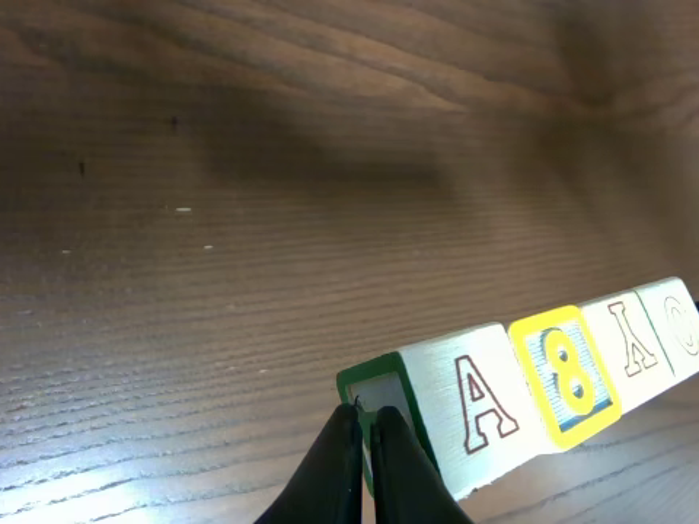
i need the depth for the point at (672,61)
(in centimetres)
Around 38.6cm.
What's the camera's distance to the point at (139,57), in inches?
Depth: 7.4in.
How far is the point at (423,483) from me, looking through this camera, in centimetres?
About 6.2cm.
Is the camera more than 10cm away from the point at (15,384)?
Yes.
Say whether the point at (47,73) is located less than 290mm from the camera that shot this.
Yes.
